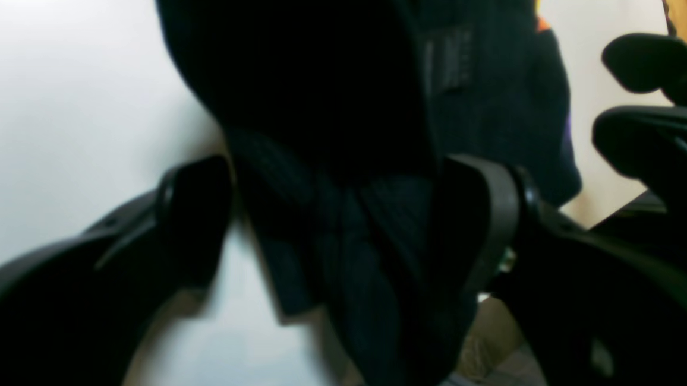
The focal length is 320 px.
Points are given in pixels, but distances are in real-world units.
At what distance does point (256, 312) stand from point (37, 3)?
0.131 metres

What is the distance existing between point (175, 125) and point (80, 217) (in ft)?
0.142

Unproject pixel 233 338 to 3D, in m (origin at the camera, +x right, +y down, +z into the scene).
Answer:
(-0.046, 0.061, 0.134)

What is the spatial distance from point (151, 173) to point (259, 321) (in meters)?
0.076

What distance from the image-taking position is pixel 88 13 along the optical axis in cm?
10.3

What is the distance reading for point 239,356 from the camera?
0.135m

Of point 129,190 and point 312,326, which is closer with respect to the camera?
point 129,190

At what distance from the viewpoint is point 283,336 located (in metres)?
0.146

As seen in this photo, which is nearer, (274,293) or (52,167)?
(52,167)

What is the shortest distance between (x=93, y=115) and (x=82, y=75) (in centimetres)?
1.3

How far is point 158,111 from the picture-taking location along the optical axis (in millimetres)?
115

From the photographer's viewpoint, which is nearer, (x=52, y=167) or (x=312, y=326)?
(x=52, y=167)

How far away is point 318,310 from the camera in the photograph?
6.12 inches

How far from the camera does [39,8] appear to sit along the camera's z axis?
9.7 cm

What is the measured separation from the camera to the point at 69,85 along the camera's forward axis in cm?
10.1

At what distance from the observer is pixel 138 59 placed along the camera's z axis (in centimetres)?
11.1

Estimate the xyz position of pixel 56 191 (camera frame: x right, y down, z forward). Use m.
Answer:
(-0.091, 0.000, 0.099)

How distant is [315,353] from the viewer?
6.17 inches

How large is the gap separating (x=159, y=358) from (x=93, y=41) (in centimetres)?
11.5

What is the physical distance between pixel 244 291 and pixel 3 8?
0.401 ft

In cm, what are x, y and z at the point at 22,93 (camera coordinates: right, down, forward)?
(-9.7, -3.0, 9.4)
